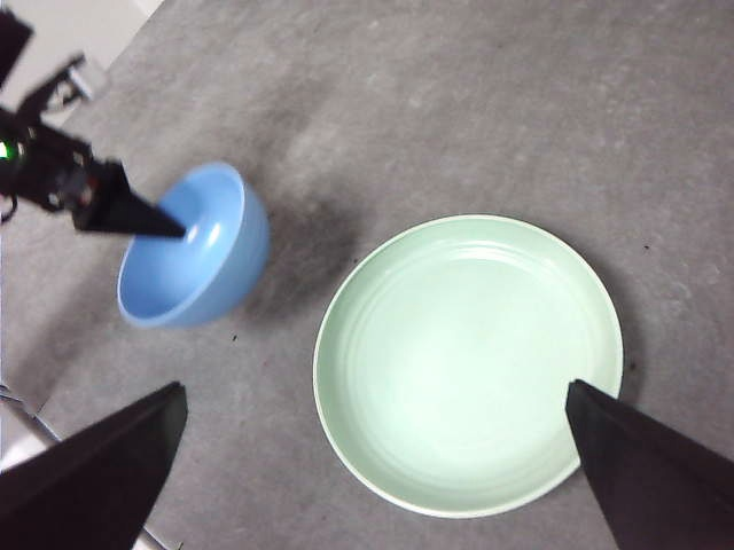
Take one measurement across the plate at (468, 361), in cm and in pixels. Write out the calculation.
Actual span ≈ 19.7 cm
Edges: (389, 501), (540, 229)
Span in the image = sqrt((540 - 389)^2 + (501 - 229)^2) = 311 px
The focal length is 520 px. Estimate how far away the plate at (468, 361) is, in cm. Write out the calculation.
Distance from the camera = focal length * actual span / span in the image = 520 * 19.7 / 311 = 32.9 cm
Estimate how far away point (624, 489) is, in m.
0.098
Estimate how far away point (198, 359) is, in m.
0.439
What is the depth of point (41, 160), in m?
0.343
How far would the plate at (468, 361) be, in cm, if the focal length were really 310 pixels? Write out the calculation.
Distance from the camera = focal length * actual span / span in the image = 310 * 19.7 / 311 = 19.6 cm
